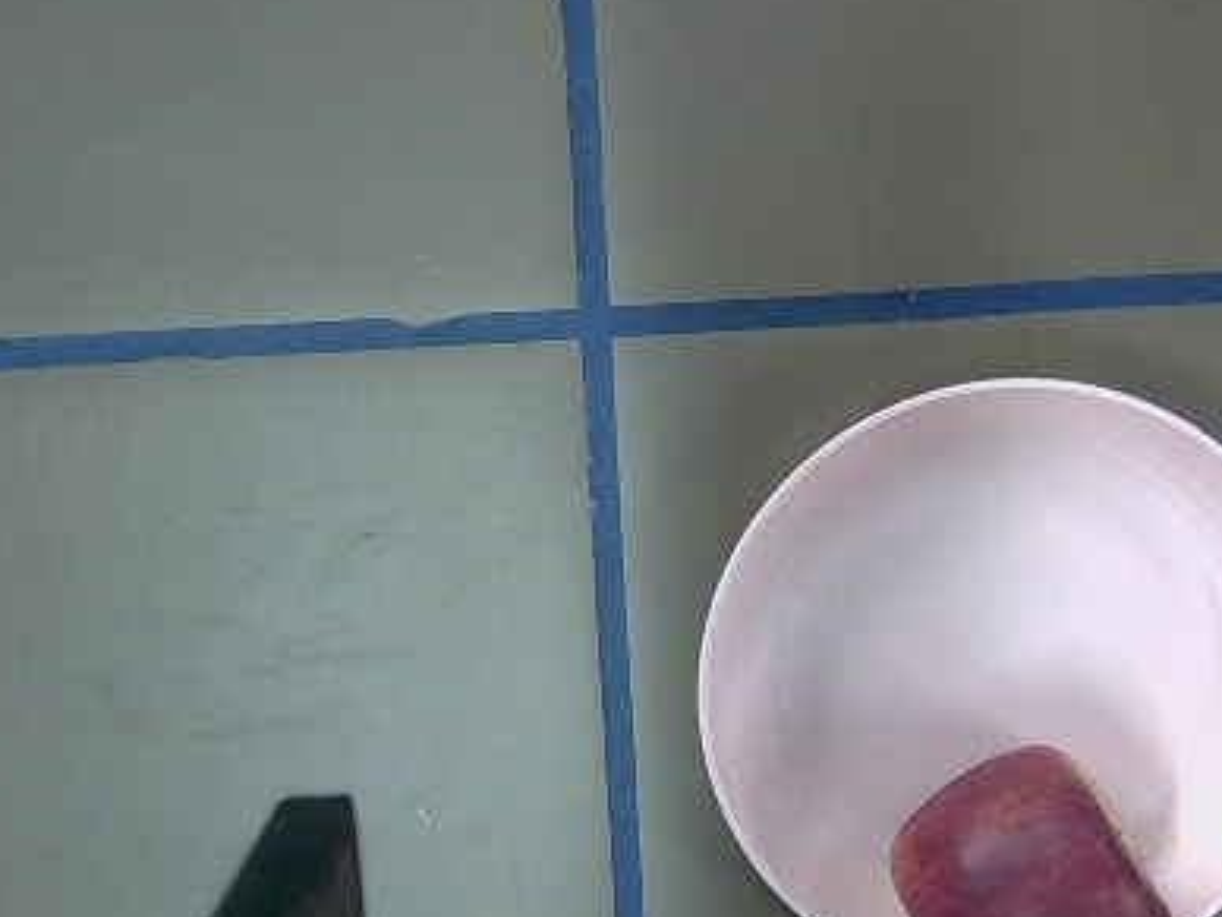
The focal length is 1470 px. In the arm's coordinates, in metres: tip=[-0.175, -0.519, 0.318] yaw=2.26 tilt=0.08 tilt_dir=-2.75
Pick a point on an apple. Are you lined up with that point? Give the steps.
Apple: pixel (1034, 909)
Spot straight below the gripper: (729, 467)
Offset right in the image: about 0.085 m
Offset up in the image: about -0.120 m
Image right, in the arm's axes = (cos(yaw), sin(yaw)) = (cos(2.26), sin(2.26)) = (-0.636, 0.772)
Image up, in the arm's axes = (-sin(yaw), cos(yaw)) = (-0.772, -0.636)
Move = offset right * image right + offset up * image up = 0.085 * (-0.636, 0.772) + (-0.120) * (-0.772, -0.636) = (0.039, 0.142) m
Goal = tip + move = (-0.175, -0.519) + (0.039, 0.142) = (-0.136, -0.377) m
Length of the move = sqrt(0.039^2 + 0.142^2) = 0.147 m
Lined up (within 0.02 m)? 0.147 >= 0.02, so no
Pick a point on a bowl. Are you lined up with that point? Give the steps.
Bowl: pixel (1015, 562)
Spot straight below the gripper: (729, 467)
Offset right in the image: about 0.093 m
Offset up in the image: about -0.032 m
Image right, in the arm's axes = (cos(yaw), sin(yaw)) = (cos(2.26), sin(2.26)) = (-0.636, 0.772)
Image up, in the arm's axes = (-sin(yaw), cos(yaw)) = (-0.772, -0.636)
Move = offset right * image right + offset up * image up = 0.093 * (-0.636, 0.772) + (-0.032) * (-0.772, -0.636) = (-0.034, 0.092) m
Goal = tip + move = (-0.175, -0.519) + (-0.034, 0.092) = (-0.209, -0.427) m
Length of the move = sqrt((-0.034)^2 + 0.092^2) = 0.098 m
Lined up (within 0.02 m)? 0.098 >= 0.02, so no
